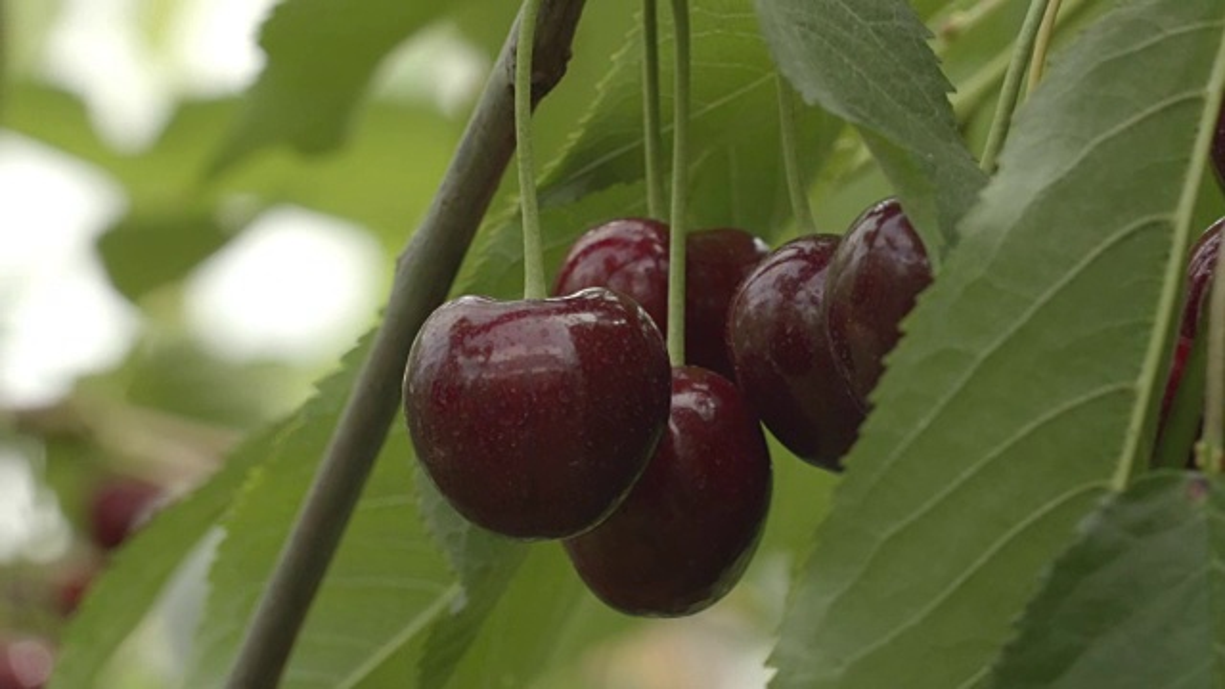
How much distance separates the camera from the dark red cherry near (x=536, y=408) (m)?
Somewhere near 0.292 m.
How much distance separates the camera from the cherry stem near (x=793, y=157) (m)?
Somewhere near 0.328 m.
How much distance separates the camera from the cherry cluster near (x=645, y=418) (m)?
Somewhere near 0.295 m.
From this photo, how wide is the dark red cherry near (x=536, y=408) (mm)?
I'd estimate 25 mm.
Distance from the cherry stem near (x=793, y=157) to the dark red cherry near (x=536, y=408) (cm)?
~5.1 cm
